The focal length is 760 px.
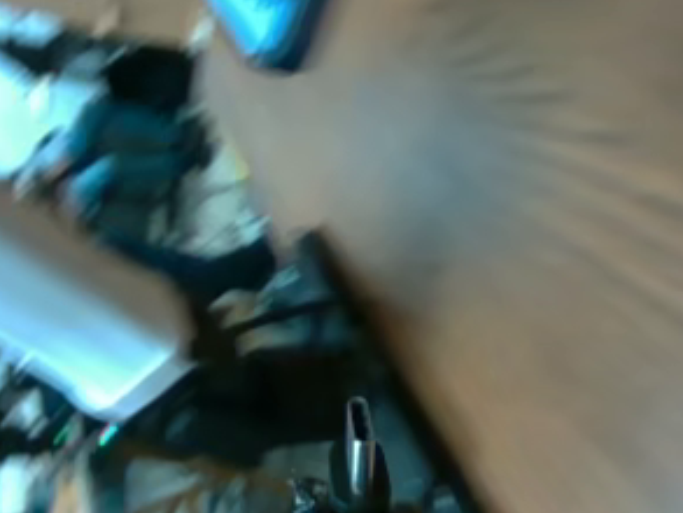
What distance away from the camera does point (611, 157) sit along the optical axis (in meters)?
0.329

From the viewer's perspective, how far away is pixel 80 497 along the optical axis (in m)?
1.911

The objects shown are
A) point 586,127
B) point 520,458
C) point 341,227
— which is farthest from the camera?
point 341,227

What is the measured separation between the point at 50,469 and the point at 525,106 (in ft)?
6.763

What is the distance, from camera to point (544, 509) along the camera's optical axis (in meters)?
0.358

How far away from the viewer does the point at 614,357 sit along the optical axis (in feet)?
1.060

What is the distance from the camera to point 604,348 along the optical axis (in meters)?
0.329

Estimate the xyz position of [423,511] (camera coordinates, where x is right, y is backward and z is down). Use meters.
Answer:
(0.046, -0.421, 0.143)

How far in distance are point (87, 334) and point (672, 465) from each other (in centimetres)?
26.9

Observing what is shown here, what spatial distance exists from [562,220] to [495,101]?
85 millimetres

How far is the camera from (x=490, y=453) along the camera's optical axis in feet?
1.301

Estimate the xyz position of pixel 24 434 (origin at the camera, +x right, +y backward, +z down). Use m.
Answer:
(-0.826, -2.008, 0.466)

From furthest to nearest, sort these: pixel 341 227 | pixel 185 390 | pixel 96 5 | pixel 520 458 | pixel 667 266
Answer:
pixel 96 5 → pixel 341 227 → pixel 185 390 → pixel 520 458 → pixel 667 266

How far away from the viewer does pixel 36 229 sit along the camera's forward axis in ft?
1.149

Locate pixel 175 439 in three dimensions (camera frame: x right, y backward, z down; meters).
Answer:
(-0.090, -0.420, 0.101)

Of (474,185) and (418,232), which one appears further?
(418,232)

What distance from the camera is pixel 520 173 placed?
38.4 centimetres

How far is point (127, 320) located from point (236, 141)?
1.363ft

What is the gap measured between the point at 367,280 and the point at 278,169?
0.603 feet

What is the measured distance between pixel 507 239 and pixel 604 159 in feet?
0.246

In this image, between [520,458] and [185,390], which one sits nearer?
[520,458]

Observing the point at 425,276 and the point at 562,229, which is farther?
the point at 425,276

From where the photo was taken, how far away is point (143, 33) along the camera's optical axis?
3.236 ft
